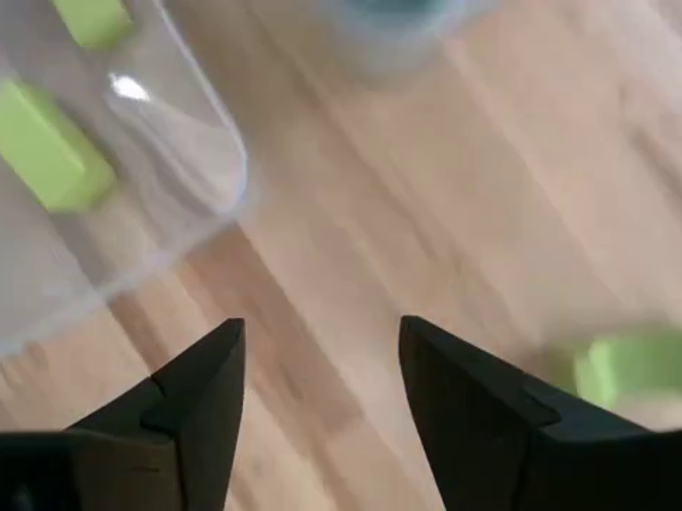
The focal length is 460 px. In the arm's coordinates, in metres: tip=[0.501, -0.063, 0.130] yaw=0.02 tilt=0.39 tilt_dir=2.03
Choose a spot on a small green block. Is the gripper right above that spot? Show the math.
Small green block: at (37, 139)
Where the gripper would land: (350, 290)
Gap right in the picture ≈ -0.147 m
Gap up in the picture ≈ 0.073 m
Picture right, in the arm's axes = (cos(yaw), sin(yaw)) = (cos(0.02), sin(0.02)) = (1.000, 0.020)
Picture up, in the arm's axes = (-sin(yaw), cos(yaw)) = (-0.020, 1.000)
Move = gap right × picture right + gap up × picture up = -0.147 × (1.000, 0.020) + 0.073 × (-0.020, 1.000) = (-0.148, 0.070) m
Target = tip + move = (0.501, -0.063) + (-0.148, 0.070) = (0.353, 0.007) m
Length of the move = √((-0.148)² + 0.070²) = 0.164 m
Lined up (within 0.02 m)? 0.164 ≥ 0.02, so no
